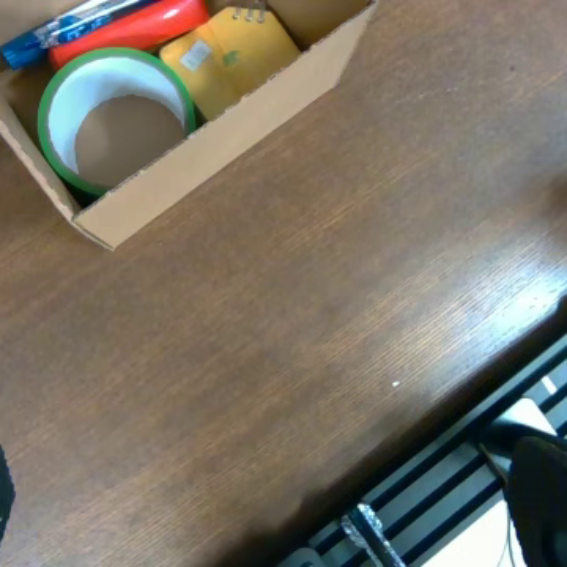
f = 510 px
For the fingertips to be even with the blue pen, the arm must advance 0.266 m.
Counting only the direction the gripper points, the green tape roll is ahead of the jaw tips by 0.267 m.
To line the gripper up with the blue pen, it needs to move 0.146 m to the left.
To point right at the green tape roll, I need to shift 0.096 m to the left and 0.051 m up.
